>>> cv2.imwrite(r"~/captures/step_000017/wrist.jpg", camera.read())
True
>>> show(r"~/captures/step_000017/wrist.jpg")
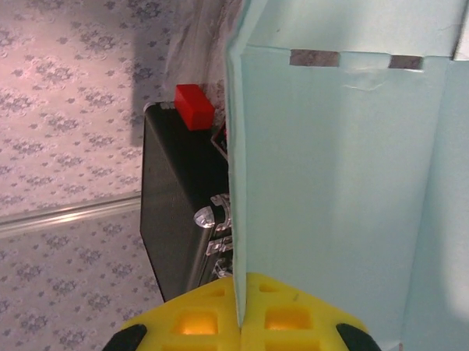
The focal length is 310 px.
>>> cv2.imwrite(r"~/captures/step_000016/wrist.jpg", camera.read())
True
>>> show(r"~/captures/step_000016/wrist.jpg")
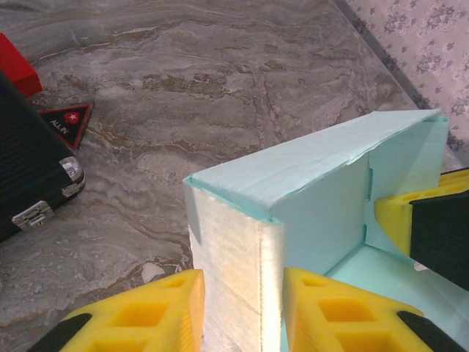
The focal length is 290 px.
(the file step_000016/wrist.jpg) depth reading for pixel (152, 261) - 0.293 metres
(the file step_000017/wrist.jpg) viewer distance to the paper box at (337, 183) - 0.132 metres
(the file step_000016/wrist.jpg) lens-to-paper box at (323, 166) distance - 0.092 metres
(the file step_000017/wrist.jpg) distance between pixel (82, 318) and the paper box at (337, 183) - 0.745 metres
